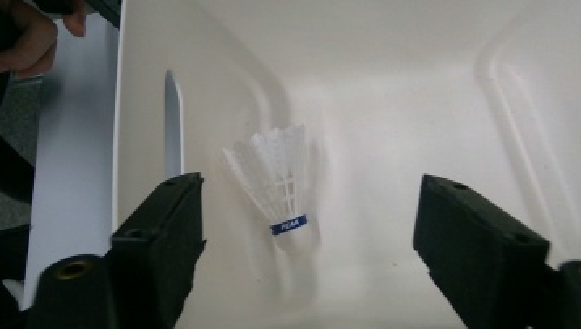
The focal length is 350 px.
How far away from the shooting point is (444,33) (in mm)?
262

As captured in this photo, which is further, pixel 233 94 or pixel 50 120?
pixel 50 120

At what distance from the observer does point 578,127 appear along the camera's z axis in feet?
0.783

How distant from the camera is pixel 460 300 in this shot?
3.34 inches

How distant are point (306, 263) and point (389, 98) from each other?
0.469 feet

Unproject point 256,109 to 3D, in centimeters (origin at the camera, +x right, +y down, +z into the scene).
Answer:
(-2.7, -4.4, 28.0)

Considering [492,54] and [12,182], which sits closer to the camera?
[492,54]

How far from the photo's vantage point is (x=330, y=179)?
10.36 inches

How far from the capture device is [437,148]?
0.266 m

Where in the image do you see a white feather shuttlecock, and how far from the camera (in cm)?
(275, 177), 22.5 cm

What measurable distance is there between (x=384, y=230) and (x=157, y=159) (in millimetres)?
165

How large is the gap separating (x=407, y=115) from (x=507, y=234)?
0.215 metres

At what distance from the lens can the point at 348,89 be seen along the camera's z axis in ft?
0.935

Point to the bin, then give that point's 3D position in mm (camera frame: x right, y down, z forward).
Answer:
(384, 73), at (74, -72, 283)

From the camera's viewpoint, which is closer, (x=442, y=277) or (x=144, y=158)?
(x=442, y=277)

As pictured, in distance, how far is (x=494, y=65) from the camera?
0.281 meters

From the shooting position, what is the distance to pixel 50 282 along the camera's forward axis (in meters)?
0.059

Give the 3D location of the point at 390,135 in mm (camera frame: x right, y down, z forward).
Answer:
(76, -22, 272)

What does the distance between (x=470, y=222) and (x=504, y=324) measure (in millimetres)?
22
